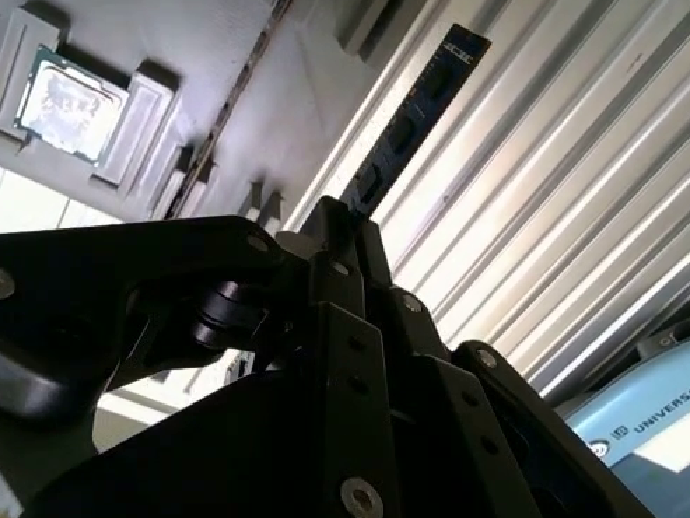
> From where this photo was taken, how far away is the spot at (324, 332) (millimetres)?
The depth of the spot at (324, 332) is 90 millimetres.
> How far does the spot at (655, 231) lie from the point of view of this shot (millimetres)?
Measured from the camera, the spot at (655, 231) is 303 millimetres away.
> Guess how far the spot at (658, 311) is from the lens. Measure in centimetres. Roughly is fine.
In camera coordinates, the spot at (658, 311) has a depth of 33 centimetres.
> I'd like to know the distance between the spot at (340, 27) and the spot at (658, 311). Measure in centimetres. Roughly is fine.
Straight-line distance, the spot at (340, 27) to the spot at (658, 311): 25 centimetres.
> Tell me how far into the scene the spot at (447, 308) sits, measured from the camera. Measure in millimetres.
Seen from the camera, the spot at (447, 308) lies at a depth of 316 millimetres.
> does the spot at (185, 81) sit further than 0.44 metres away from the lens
no
